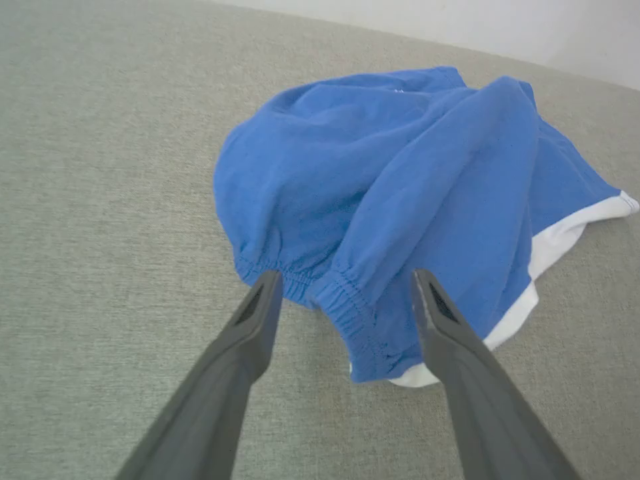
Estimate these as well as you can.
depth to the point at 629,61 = 53 cm
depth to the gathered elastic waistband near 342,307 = 14 cm
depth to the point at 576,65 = 55 cm
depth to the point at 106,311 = 18 cm
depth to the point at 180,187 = 22 cm
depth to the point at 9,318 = 17 cm
